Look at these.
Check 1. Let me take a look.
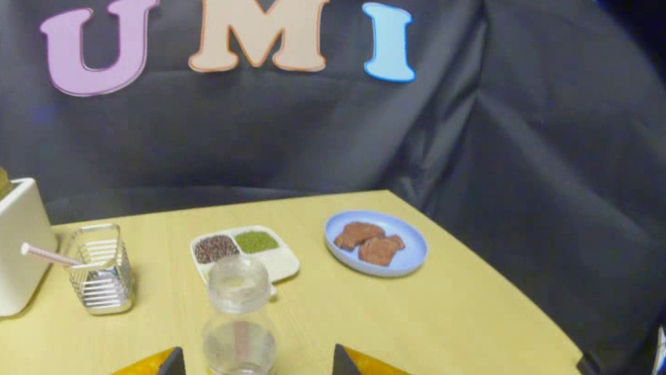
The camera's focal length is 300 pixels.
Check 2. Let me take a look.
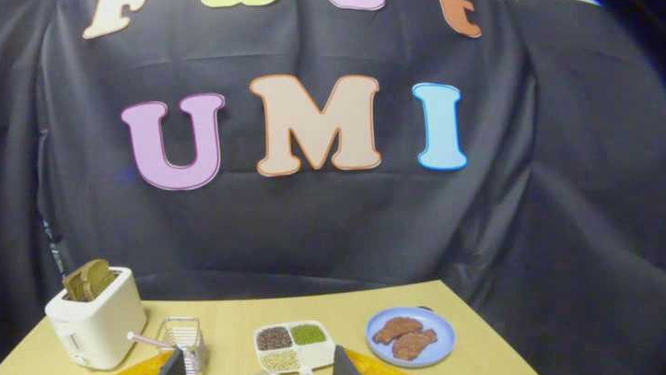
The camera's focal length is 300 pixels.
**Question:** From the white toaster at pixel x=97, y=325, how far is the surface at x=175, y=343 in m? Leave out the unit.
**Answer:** 0.147

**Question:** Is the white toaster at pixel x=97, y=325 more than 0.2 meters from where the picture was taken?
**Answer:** yes

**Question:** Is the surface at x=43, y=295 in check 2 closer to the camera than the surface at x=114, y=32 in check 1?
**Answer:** no

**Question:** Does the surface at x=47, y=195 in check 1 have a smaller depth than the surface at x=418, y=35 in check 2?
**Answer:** yes

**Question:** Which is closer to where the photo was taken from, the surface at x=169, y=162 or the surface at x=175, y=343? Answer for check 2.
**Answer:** surface at x=175, y=343

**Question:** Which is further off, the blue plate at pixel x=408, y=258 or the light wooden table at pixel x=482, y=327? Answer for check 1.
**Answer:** blue plate

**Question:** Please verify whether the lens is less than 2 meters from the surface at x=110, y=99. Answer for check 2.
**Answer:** yes

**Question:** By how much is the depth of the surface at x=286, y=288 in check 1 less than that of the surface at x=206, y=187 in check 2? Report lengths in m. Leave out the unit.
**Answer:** 0.371

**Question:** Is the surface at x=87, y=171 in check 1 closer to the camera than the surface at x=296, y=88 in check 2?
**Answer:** yes

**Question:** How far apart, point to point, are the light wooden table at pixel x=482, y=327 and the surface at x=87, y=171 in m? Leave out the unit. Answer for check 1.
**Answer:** 0.894

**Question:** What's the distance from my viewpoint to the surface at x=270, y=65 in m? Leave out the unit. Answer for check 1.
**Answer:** 0.692

